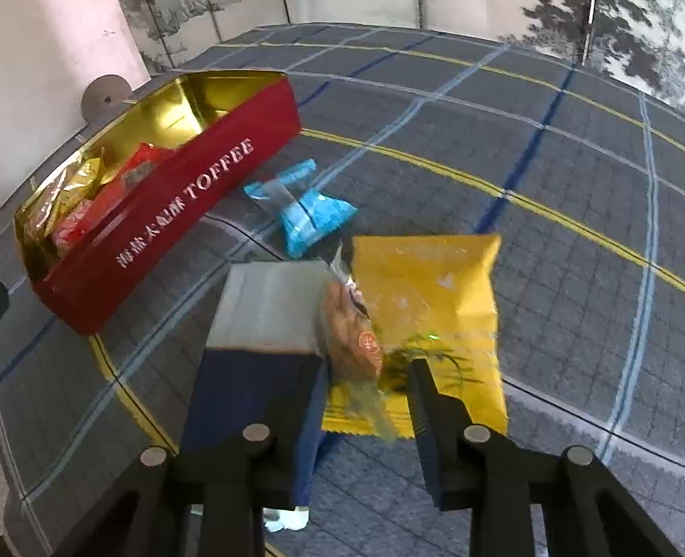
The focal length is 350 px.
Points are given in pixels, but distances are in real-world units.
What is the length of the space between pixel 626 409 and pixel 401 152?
207 mm

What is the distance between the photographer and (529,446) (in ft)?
0.356

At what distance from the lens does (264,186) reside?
0.189 m

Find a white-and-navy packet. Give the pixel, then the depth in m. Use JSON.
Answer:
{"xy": [259, 337], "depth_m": 0.139}

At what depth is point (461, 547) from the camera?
9.1cm

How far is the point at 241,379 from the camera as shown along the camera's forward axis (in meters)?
0.129

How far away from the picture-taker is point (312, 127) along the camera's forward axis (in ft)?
0.872

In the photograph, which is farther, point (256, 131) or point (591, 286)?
point (256, 131)

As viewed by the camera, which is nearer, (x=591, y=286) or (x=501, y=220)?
(x=591, y=286)

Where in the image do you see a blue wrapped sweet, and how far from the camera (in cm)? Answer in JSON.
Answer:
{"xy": [310, 215], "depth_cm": 17.8}

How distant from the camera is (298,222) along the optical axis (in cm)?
17.6

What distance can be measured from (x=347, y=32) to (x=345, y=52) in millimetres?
126

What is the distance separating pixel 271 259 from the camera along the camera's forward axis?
7.18 inches

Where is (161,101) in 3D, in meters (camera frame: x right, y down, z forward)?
(-0.196, -0.187, 0.297)

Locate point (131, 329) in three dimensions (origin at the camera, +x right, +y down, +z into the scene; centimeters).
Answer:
(-12.0, 2.9, 16.9)

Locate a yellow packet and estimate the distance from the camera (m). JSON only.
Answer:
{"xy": [428, 292], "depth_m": 0.135}

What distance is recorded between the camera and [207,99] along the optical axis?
1.023 feet

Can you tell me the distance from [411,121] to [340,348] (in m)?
0.208

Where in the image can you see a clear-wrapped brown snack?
(352, 331)

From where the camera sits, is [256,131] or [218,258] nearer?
[218,258]

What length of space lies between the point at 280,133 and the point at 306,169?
0.077 m
